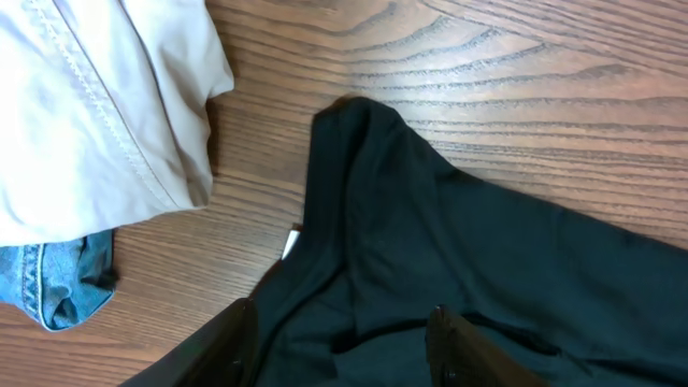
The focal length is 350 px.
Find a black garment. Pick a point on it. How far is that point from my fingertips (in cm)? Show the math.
Where the fingertips would meet: at (341, 317), depth ≈ 9.5 cm
Black garment: at (421, 238), depth ≈ 24.1 cm
Ahead = object depth - fingertip depth = 24.1 - 9.5 = 14.6 cm
Right of the fingertips ≈ 5.4 cm
Down from the fingertips ≈ -0.4 cm
Total distance = sqrt(ahead^2 + right^2 + down^2) = sqrt(14.6^2 + 5.4^2 + (-0.4)^2) = 15.6 cm
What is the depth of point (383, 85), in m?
0.215
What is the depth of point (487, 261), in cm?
24.3
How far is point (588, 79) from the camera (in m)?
0.214
